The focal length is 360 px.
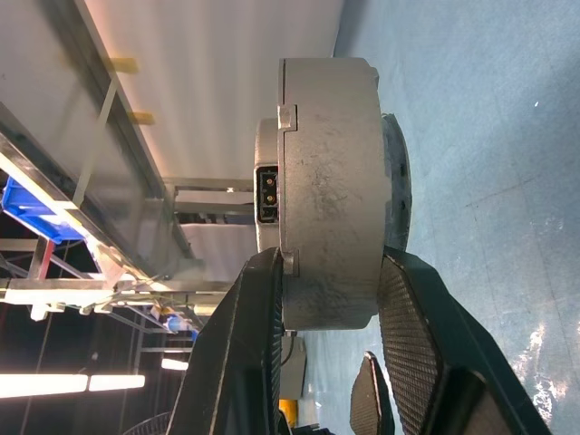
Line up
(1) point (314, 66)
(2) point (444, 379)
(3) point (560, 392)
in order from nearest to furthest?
(2) point (444, 379), (1) point (314, 66), (3) point (560, 392)

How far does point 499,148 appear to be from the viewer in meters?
0.207

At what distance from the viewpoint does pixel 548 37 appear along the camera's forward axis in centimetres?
17.9

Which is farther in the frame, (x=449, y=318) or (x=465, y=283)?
(x=465, y=283)

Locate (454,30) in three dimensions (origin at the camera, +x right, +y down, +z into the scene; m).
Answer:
(0.129, -0.144, 0.272)

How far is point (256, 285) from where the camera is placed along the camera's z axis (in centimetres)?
7.7

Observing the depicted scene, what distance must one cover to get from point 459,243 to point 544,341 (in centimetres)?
8.2

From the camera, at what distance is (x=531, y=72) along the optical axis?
188 mm

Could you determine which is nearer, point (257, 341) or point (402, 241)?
point (257, 341)

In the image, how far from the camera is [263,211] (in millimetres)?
102

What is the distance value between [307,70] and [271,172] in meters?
0.032

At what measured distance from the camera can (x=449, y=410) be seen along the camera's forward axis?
0.061 meters

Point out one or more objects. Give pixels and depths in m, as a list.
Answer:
- small dark connector socket [267,192]: 0.103 m

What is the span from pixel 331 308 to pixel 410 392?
0.031m

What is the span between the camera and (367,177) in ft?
0.297

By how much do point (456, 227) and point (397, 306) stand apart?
0.630 feet

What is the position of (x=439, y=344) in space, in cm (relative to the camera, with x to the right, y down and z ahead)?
(2.7, 2.2, 6.2)

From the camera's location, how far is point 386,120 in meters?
0.107
